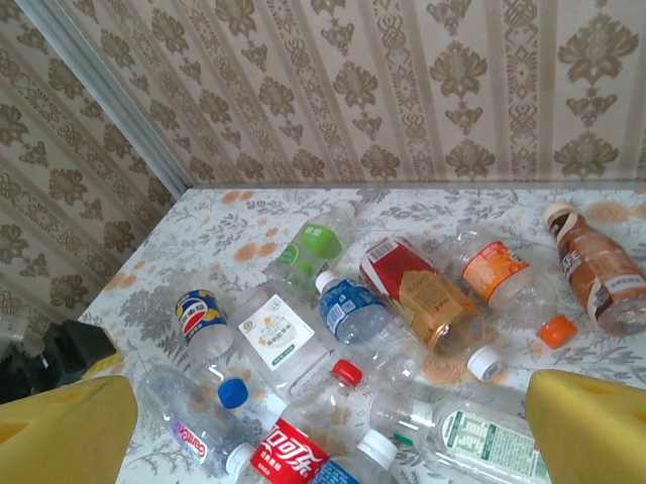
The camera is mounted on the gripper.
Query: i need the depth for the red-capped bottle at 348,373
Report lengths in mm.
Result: Approximately 390 millimetres
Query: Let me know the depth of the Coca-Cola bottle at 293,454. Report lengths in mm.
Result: Approximately 339 millimetres
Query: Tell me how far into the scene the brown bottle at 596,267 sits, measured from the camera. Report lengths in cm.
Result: Approximately 35.6 centimetres
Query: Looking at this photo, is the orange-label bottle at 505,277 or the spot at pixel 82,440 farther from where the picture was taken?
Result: The orange-label bottle at 505,277
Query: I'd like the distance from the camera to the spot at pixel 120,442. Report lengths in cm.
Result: Approximately 8.8 centimetres
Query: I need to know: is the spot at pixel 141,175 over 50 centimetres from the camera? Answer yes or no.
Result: Yes
